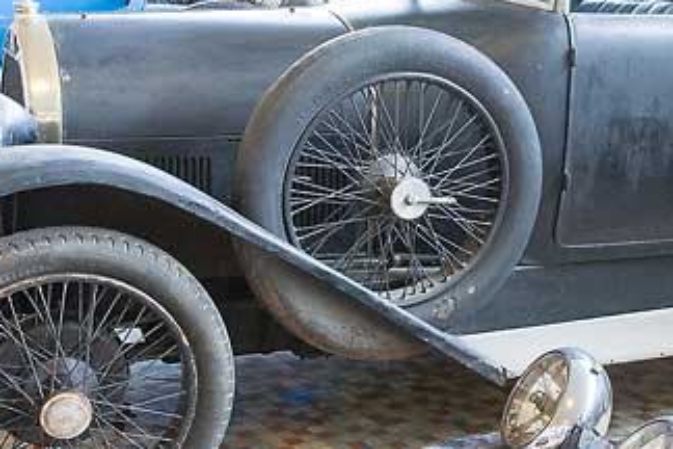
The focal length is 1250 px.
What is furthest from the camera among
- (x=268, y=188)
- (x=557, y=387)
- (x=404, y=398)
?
(x=404, y=398)

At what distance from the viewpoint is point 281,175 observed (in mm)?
2664

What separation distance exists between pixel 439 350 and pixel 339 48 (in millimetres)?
687

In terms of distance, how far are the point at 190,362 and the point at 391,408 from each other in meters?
0.93

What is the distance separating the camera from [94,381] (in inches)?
101

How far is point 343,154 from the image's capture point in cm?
279

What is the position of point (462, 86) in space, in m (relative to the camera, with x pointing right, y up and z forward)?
(0.28, 0.30, 2.72)

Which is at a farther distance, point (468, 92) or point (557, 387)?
point (468, 92)

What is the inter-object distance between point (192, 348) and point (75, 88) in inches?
27.6

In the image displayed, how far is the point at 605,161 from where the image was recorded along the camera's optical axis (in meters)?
3.05

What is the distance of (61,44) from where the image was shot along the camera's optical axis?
287 centimetres

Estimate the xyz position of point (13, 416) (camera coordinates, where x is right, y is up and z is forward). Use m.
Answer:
(-0.64, -0.38, 2.56)

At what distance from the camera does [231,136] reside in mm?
2945

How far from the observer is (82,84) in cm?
285

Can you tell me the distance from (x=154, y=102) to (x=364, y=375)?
1.10 m

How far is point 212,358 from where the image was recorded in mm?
2537

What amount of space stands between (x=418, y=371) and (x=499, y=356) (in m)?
0.78

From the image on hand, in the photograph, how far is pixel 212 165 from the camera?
2947 mm

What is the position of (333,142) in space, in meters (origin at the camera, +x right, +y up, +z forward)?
(-0.01, 0.18, 2.80)

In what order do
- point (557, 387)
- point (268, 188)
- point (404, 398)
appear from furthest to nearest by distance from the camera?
1. point (404, 398)
2. point (268, 188)
3. point (557, 387)

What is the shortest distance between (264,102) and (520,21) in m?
0.71

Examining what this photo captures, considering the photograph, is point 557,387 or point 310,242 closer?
point 557,387

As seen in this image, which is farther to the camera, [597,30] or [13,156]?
[597,30]
